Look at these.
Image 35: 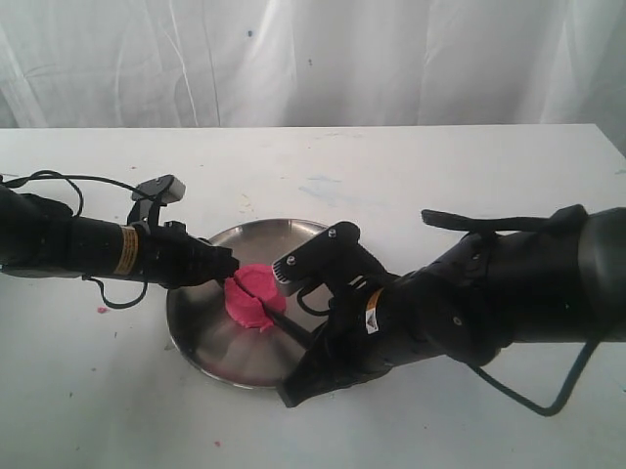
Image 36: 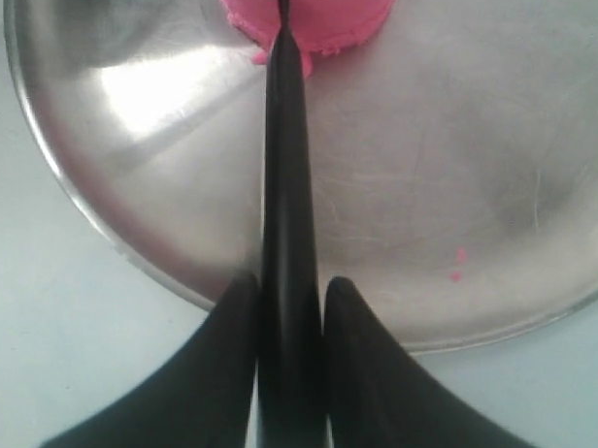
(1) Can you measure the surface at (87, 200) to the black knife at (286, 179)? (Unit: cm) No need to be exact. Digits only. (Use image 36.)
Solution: 8
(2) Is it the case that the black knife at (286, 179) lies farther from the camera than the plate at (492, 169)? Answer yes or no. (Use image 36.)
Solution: no
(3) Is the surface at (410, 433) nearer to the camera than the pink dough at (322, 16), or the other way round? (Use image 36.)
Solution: surface at (410, 433)
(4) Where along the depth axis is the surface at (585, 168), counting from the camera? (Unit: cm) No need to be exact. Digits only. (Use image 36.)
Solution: 16
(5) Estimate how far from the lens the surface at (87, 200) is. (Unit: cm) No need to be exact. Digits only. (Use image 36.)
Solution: 16
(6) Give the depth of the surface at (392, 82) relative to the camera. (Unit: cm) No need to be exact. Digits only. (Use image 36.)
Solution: 17
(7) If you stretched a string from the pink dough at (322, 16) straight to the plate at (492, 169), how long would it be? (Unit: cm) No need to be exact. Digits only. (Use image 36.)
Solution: 8
